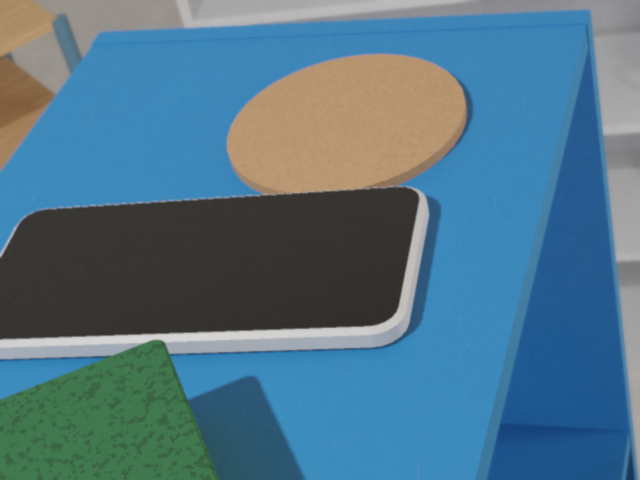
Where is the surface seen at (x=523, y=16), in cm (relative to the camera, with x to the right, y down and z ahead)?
(8.0, -8.7, 53.5)

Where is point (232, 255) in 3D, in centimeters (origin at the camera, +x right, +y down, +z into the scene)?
(-2.8, 0.5, 44.1)

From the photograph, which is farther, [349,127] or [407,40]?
[407,40]

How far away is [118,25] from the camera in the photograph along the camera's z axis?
11.609ft

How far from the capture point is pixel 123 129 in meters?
0.533

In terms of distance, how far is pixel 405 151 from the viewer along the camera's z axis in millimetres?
474

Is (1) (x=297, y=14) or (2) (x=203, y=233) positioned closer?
(2) (x=203, y=233)

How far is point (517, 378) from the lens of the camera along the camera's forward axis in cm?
65.5

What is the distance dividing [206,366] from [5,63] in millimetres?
1681

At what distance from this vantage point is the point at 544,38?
52.0cm

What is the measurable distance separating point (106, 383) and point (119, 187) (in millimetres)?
147

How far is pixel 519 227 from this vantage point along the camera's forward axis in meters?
0.435

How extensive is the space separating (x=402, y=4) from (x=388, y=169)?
55.45 inches

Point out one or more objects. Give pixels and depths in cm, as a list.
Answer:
- coaster (347, 125): 49.4 cm

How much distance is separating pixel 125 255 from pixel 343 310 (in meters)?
0.086

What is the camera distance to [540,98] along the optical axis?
0.489 meters

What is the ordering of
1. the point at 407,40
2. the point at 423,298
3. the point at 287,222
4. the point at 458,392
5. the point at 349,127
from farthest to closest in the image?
the point at 407,40 > the point at 349,127 > the point at 287,222 > the point at 423,298 > the point at 458,392

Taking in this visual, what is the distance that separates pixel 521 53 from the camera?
0.515 meters
